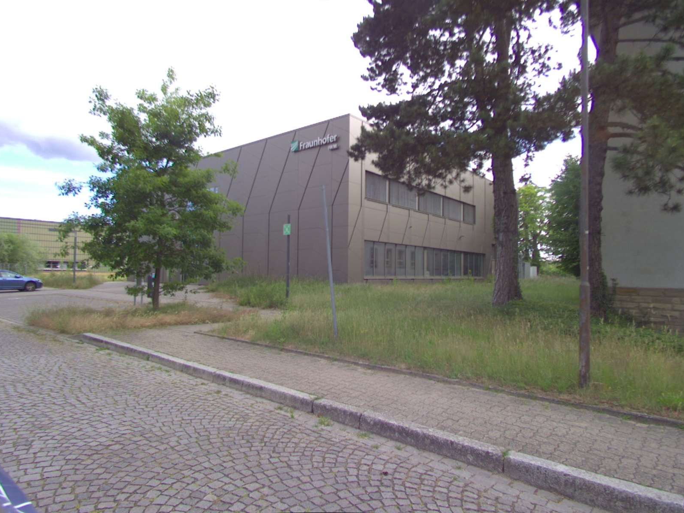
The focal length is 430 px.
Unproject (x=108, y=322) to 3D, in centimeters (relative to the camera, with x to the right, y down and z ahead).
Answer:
(-551, 152, 986)

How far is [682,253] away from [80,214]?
62.0ft

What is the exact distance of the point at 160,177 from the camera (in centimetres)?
1191

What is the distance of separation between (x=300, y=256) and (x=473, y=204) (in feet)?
61.2

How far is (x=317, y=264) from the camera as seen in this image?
984 inches

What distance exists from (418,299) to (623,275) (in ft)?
23.8

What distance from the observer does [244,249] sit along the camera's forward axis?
96.2 feet

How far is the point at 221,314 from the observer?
1203 cm

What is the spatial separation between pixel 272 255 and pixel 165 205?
1505cm

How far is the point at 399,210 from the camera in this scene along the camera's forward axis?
90.8 ft

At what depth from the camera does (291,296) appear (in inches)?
679

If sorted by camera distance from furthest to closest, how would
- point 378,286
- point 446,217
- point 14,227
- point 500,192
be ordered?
point 14,227 > point 446,217 > point 378,286 > point 500,192

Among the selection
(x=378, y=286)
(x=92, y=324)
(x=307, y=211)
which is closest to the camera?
(x=92, y=324)

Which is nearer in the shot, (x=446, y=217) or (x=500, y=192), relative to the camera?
(x=500, y=192)

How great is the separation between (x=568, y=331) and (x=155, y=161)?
12.4m

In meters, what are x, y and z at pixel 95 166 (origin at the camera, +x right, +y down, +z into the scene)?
(-6.58, -2.33, 11.15)

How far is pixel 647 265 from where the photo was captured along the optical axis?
1524cm

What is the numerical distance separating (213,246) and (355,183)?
1346cm

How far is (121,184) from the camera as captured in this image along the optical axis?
1051cm

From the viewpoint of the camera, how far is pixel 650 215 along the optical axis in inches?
600

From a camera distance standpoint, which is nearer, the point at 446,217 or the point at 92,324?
the point at 92,324

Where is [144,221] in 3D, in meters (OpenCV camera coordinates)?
(-4.97, -0.87, 10.55)

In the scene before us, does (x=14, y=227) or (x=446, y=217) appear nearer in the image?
(x=446, y=217)
